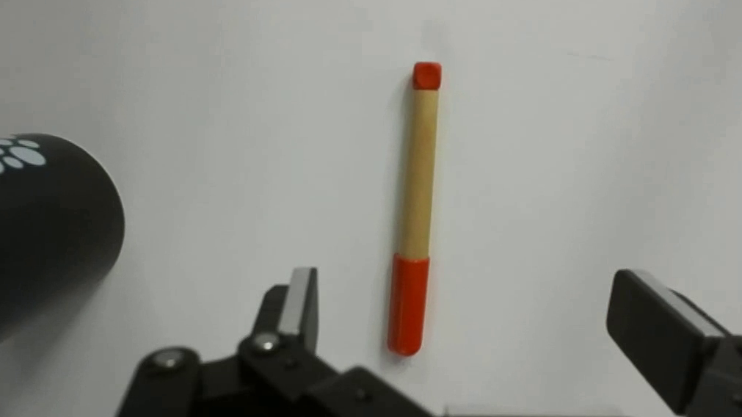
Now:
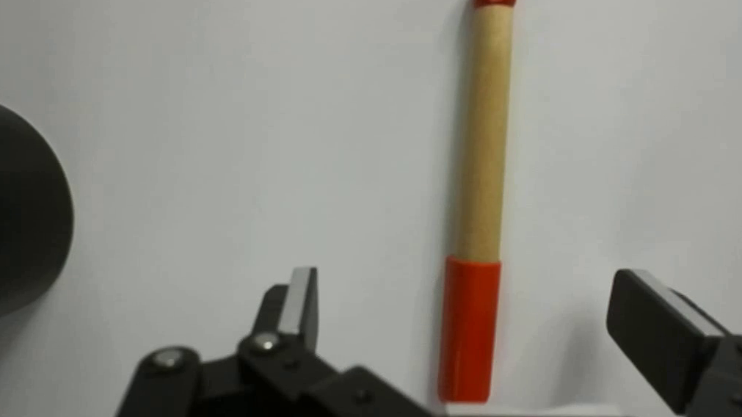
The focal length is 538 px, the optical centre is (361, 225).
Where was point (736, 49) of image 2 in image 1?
[585, 119]
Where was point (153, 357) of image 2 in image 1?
on the gripper
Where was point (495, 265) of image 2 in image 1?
[426, 260]
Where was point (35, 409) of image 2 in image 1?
[93, 364]
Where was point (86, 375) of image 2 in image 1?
[133, 339]
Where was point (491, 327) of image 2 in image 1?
[422, 303]
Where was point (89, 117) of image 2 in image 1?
[133, 152]
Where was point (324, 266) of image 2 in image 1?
[309, 260]
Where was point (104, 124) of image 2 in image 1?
[145, 157]
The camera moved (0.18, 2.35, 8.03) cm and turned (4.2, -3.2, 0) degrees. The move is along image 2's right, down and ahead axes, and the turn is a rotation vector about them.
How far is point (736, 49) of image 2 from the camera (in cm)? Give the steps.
Same point in image 1: (585, 119)
Lens distortion: small
Without the rotation = (585, 119) rotated by (-4.2, 3.2, 0) degrees = (618, 157)
Disparity in x = 618 - 736 = -118 px
Pixels from centre = 618 - 361 = 257 px
Depth = (focal length * move right - pixels from centre * move ahead) / disparity = (538 * 0.18 - 257 * 8.03) / (-118) = (96.84 - 2063.71) / (-118) = -1966.87 / (-118) = 16.7 cm
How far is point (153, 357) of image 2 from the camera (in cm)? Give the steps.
Same point in image 1: it moves with the camera, so can't triangulate
Depth ≈ 10.9 cm
